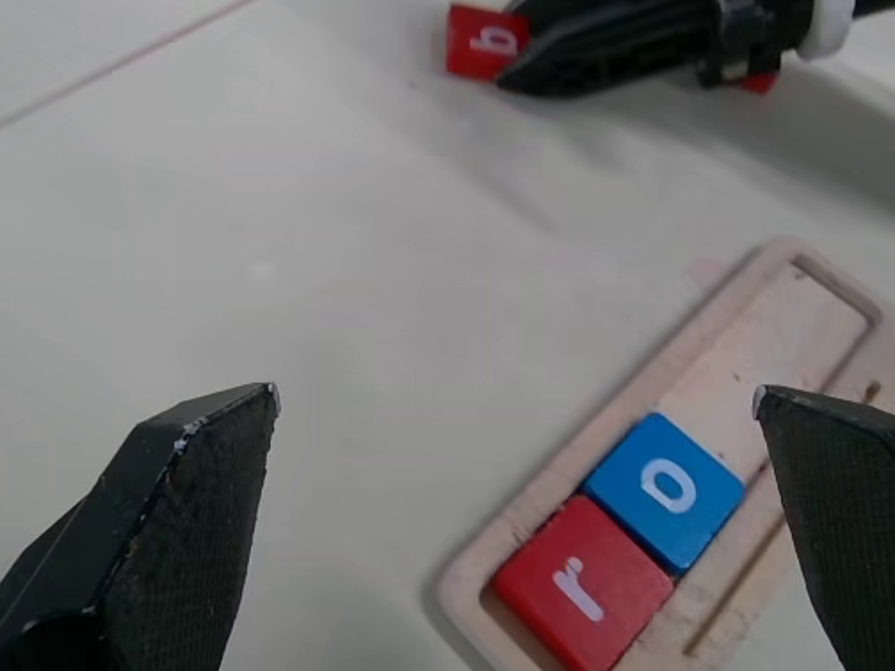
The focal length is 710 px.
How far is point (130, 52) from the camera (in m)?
0.22
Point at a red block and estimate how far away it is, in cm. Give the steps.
Location: (582, 586)
Endpoints: (533, 536), (632, 638)
Apparent size = sqrt((632 - 533)^2 + (638 - 536)^2) = 142 px
True size: about 3.1 cm
Depth = focal length * true size / apparent size = 710 * 3.1 / 142 = 15.5 cm
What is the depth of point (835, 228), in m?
0.23
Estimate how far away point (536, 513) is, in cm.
16.8
